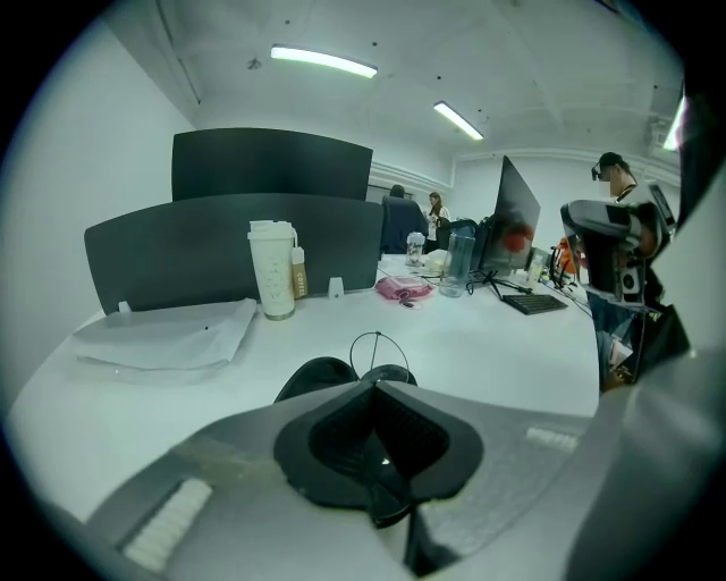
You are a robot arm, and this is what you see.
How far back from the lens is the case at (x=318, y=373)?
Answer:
That's 194 millimeters.
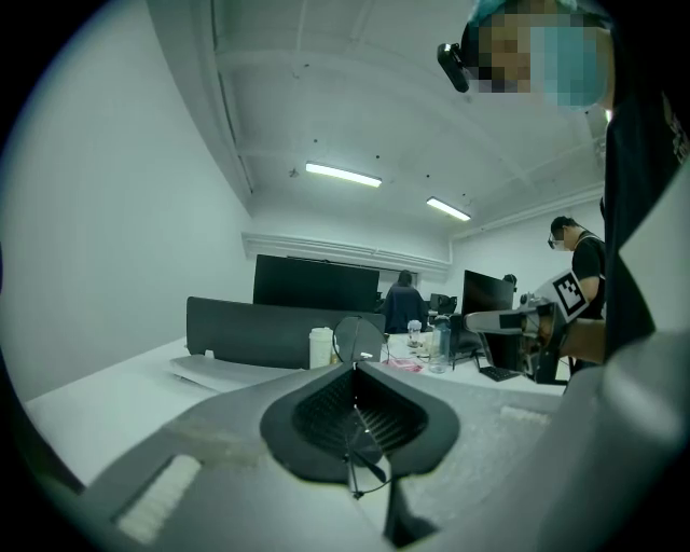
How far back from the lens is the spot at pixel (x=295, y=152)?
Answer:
That's 2294 millimeters.
